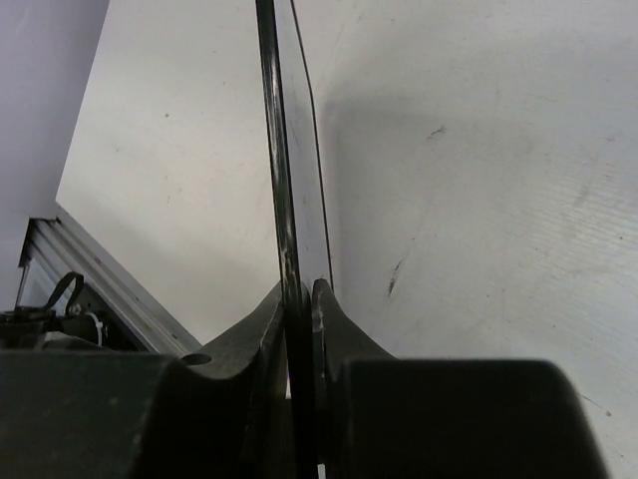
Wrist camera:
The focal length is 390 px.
depth to pixel <469, 55> - 28 cm.
dist pixel <25, 114> to pixel <99, 68> - 14 cm.
nearer of pixel <25, 114> and pixel <405, 314> - Pixel <405, 314>.
depth at pixel <99, 68> - 61 cm.
pixel <481, 147> camera depth - 27 cm.
depth reading for pixel <54, 283> - 64 cm.
